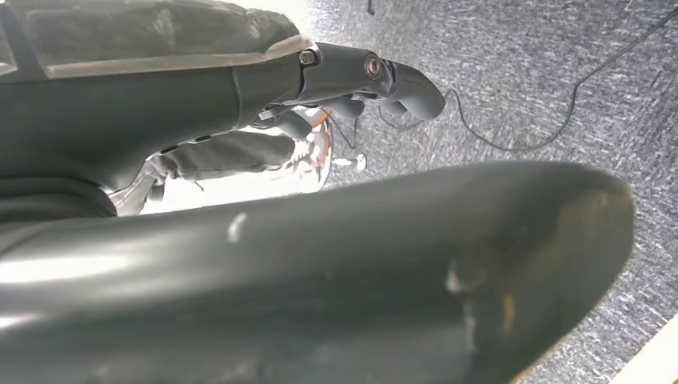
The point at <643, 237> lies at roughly 41.7cm from the camera.
